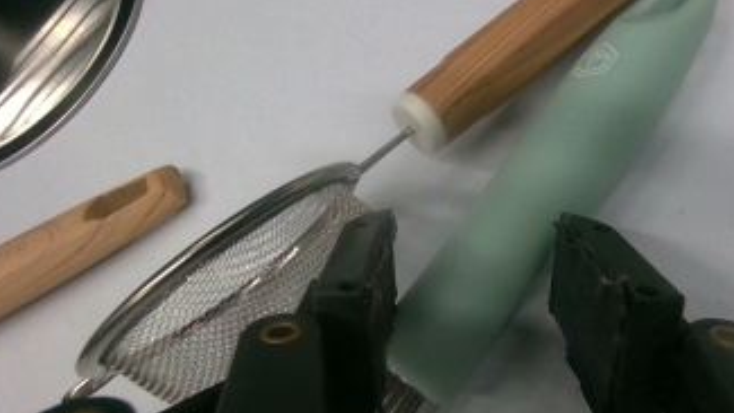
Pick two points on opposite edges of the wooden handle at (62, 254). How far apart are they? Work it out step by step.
Actual size ≈ 1.9 cm
Edge pixels: (45, 223), (73, 275)
Apparent size = √((73 − 45)² + (275 − 223)²) = 59 px
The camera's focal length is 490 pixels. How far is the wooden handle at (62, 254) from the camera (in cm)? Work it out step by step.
Distance = focal length × actual size / apparent size = 490 × 1.9 / 59 = 15.8 cm
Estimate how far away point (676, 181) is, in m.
0.122
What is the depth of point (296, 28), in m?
0.183
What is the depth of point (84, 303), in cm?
16.3
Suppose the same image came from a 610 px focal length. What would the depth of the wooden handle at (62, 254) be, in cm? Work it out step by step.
Distance = focal length × actual size / apparent size = 610 × 1.9 / 59 = 19.6 cm
